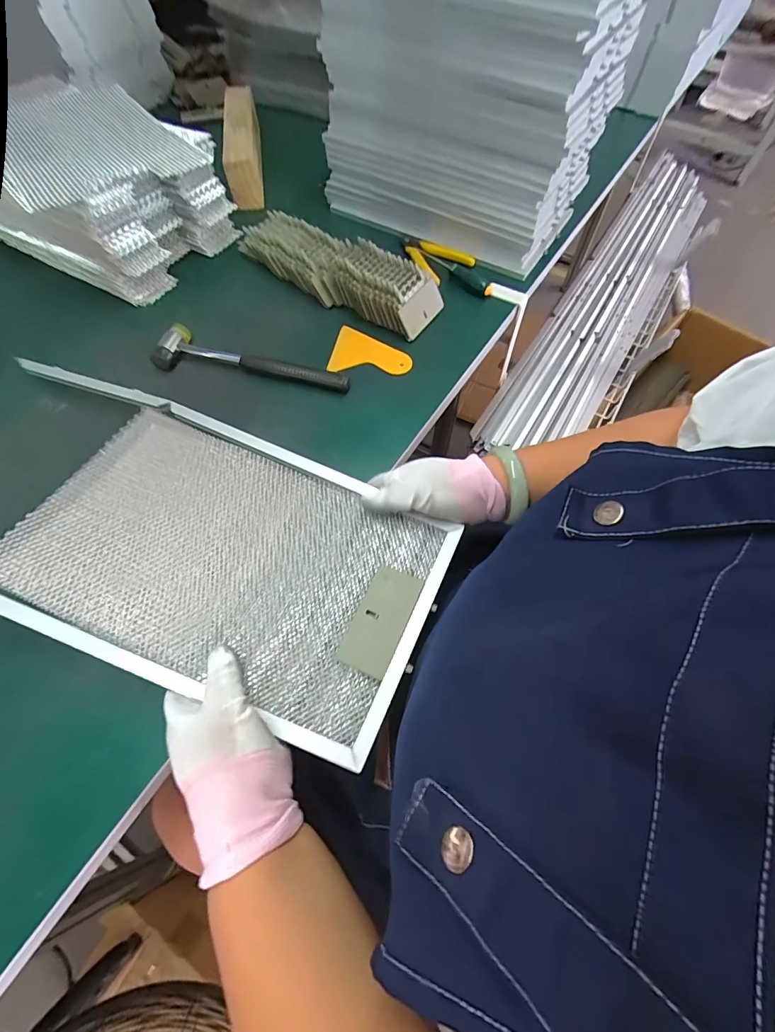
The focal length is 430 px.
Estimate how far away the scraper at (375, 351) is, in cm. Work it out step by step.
Edges: (334, 343), (411, 370)
Real size ≈ 10.2 cm
Size in pixels = √((411 − 334)² + (370 − 343)²) = 82 px
Depth = focal length × real size / size in pixels = 430 × 10.2 / 82 = 53.5 cm
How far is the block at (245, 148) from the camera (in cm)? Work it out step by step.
Edges: (237, 86), (245, 211)
Real size ≈ 20.6 cm
Size in pixels = √((245 − 237)² + (211 − 86)²) = 125 px
Depth = focal length × real size / size in pixels = 430 × 20.6 / 125 = 70.9 cm
